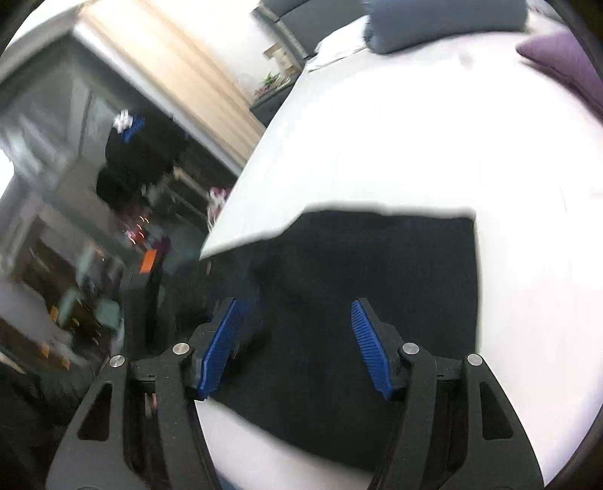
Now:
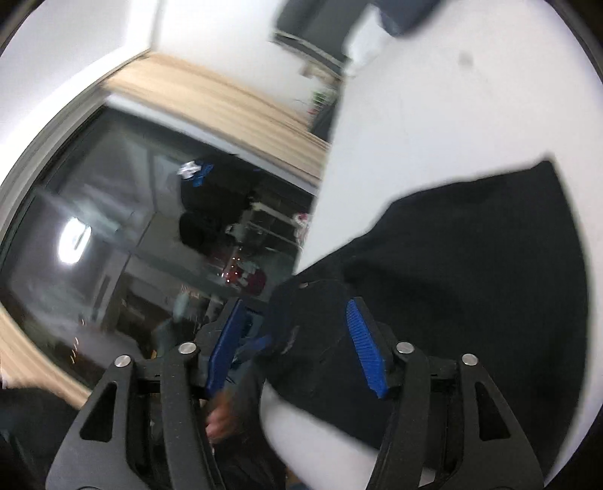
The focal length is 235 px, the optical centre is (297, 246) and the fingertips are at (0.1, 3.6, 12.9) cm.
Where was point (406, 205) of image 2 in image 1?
[316, 221]
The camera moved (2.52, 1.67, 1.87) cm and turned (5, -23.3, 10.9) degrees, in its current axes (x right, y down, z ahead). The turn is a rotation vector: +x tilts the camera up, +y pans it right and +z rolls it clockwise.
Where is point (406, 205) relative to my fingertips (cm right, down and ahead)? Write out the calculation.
In image 1: (316, 221)
Lens distortion: too large to triangulate
Depth by eye ≈ 24.2 cm
Right of the camera ≈ 12.3 cm
Down from the camera ≈ -4.5 cm
From the fingertips = (right, down, depth) − fingertips = (12.3, -4.5, 24.2) − (0.1, 3.6, 12.9) = (12.2, -8.1, 11.3) cm
Between the fingers? no
